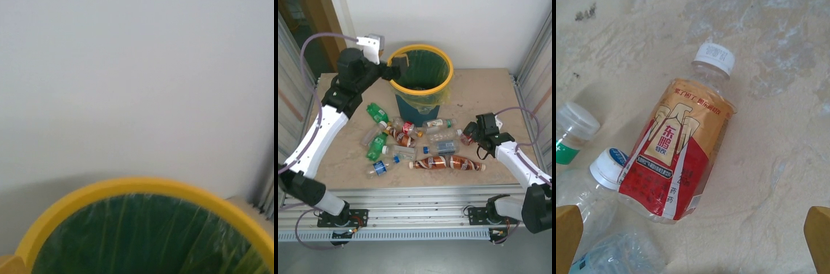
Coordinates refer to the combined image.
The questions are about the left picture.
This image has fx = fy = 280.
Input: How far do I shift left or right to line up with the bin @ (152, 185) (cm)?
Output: 1.7 centimeters to the left
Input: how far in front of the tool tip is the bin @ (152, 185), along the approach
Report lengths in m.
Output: 0.262 meters
